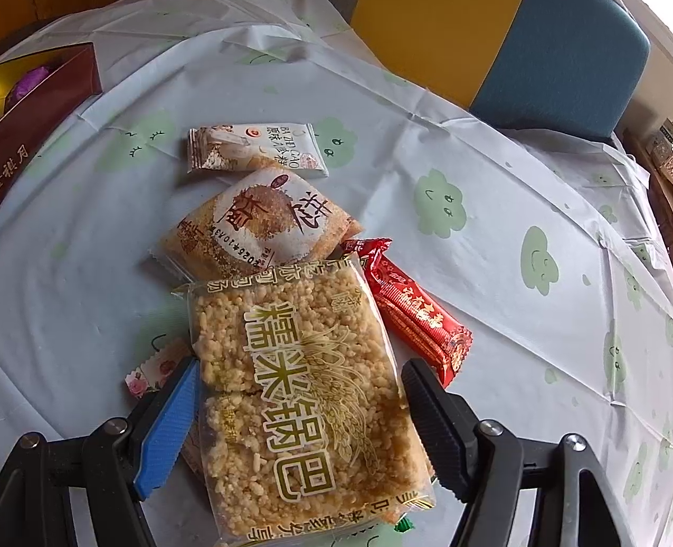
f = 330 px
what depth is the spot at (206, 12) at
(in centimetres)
33.6 cm

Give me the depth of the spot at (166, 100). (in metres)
0.205 m

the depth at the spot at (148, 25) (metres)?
0.294 m

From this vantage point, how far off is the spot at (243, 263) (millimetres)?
144 mm

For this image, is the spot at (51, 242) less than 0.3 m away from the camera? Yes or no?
Yes

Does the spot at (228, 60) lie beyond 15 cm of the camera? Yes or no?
Yes

